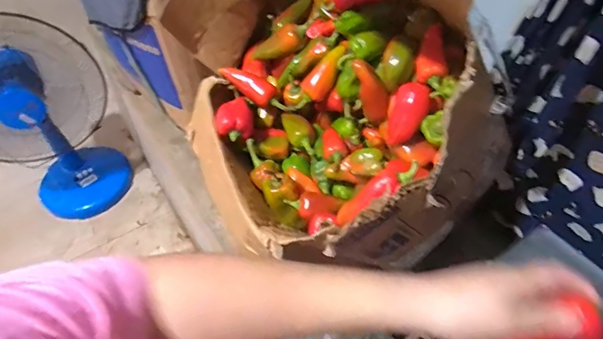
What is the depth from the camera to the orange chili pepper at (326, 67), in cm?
52.1
